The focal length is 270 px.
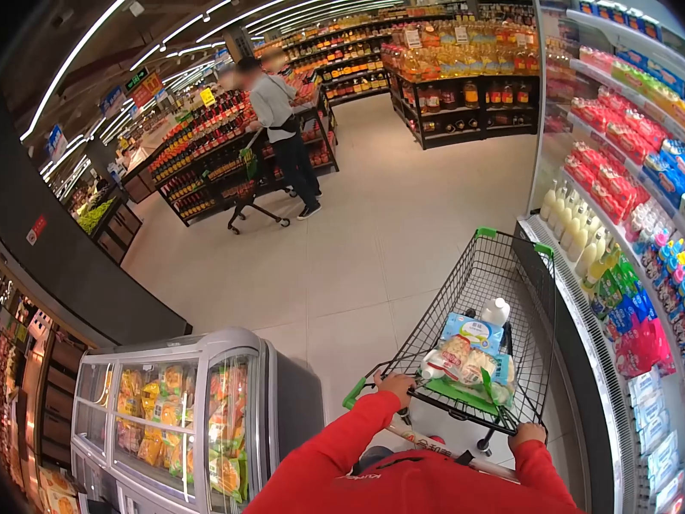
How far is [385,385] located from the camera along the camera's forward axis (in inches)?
23.21

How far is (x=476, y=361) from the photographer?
848 mm

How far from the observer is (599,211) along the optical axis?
2.518ft

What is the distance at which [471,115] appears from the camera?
239.1 cm

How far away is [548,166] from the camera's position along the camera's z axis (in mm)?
1012

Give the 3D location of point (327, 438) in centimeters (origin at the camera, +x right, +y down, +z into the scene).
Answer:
(-3.0, 31.5, 38.3)

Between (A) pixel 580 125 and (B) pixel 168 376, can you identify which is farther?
(B) pixel 168 376

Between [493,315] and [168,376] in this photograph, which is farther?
[168,376]

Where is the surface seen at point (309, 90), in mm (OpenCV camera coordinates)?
(-356, -1716, 2332)

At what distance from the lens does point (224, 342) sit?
2.863ft

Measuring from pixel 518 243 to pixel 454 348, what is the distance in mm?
1146

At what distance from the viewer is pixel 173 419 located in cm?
91.0

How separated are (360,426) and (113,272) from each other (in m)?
2.298

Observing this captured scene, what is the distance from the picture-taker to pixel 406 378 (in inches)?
23.44

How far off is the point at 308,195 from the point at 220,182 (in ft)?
3.870

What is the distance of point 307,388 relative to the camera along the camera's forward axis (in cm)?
131.7

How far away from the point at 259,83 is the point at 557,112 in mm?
3247

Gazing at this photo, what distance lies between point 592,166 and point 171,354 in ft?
6.842

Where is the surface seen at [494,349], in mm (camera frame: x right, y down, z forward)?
(600, 362, 881)

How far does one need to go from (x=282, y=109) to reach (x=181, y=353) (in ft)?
5.938
